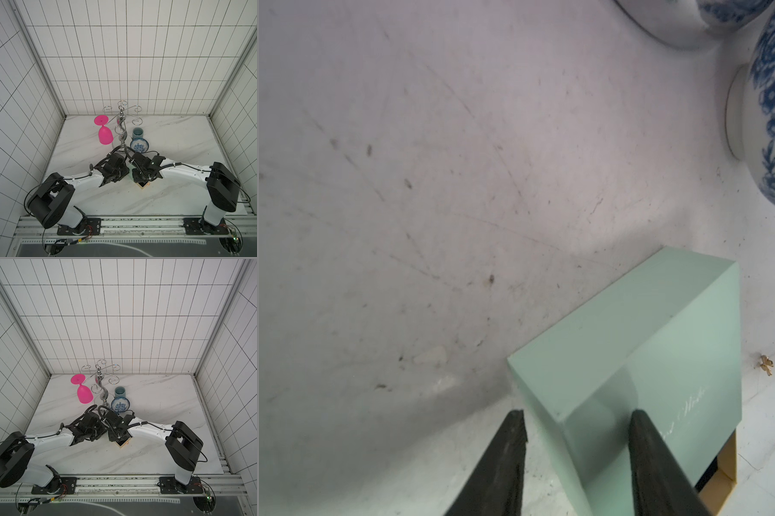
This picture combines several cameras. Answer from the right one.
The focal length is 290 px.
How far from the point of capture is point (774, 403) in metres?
0.270

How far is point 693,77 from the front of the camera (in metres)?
0.118

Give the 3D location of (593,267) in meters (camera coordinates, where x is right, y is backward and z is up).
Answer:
(0.032, -0.113, -0.004)

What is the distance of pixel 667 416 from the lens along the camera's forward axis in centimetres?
9.6

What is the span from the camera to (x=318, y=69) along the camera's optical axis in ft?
0.225

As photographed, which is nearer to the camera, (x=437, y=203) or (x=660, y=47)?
(x=437, y=203)

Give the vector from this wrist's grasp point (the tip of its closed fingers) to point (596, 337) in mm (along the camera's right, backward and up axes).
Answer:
(12, -1, 25)

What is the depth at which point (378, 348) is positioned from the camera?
0.283 ft

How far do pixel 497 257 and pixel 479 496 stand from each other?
57mm

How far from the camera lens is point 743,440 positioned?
24.4 centimetres

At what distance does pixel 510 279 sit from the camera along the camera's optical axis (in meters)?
0.099

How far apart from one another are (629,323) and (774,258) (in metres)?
0.194

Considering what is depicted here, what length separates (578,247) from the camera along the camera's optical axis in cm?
10.8

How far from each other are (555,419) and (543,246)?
0.051 m

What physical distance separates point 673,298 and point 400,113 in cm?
9.8

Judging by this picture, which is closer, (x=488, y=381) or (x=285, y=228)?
(x=285, y=228)

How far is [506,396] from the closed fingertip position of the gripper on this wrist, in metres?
0.024

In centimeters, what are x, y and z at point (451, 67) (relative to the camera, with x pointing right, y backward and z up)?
(-1.6, -7.8, 4.6)

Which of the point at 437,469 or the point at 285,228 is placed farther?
the point at 437,469

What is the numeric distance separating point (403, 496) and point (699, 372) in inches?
4.33

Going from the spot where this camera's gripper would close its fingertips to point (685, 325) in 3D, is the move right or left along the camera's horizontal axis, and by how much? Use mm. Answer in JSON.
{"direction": "right", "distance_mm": 43}

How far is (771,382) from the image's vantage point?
0.827ft

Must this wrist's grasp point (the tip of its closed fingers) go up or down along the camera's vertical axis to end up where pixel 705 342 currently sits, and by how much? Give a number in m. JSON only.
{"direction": "up", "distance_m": 0.020}

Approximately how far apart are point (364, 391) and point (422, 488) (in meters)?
0.041

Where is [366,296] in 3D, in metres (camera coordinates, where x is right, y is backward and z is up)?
(-0.038, -0.082, -0.009)
